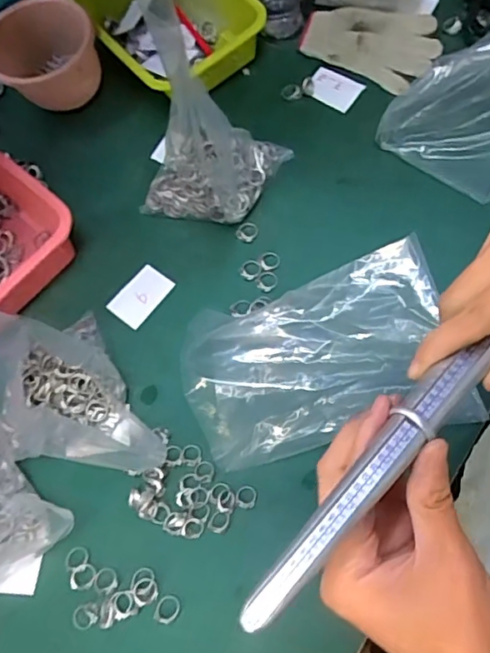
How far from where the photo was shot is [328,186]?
734mm

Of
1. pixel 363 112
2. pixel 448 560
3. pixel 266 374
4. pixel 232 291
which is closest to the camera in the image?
pixel 448 560

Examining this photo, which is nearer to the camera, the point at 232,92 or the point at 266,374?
the point at 266,374

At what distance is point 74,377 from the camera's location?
65.9 centimetres

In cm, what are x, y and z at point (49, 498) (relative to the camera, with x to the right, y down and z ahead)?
(-20.6, 19.0, 63.4)

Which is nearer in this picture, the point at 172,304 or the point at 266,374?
the point at 266,374

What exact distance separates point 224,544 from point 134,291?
1.098 feet

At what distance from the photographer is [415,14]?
2.609 feet

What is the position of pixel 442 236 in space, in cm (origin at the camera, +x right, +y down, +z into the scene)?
(25.1, -11.3, 64.5)

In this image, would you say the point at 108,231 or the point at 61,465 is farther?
the point at 108,231

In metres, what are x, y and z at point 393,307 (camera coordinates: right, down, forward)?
(0.172, -0.021, 0.592)

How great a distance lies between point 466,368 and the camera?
0.222 metres

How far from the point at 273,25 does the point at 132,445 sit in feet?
2.111

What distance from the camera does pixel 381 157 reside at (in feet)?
2.366

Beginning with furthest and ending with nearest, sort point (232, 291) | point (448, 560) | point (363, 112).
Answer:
point (363, 112)
point (232, 291)
point (448, 560)

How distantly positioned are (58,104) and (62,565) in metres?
0.628

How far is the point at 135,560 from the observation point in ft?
1.956

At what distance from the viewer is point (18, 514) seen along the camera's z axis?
2.049 ft

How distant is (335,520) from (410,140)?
0.623m

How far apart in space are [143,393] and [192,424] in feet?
0.248

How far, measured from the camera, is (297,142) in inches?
30.01

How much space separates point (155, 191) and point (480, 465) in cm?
53.5

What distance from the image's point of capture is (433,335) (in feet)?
0.753
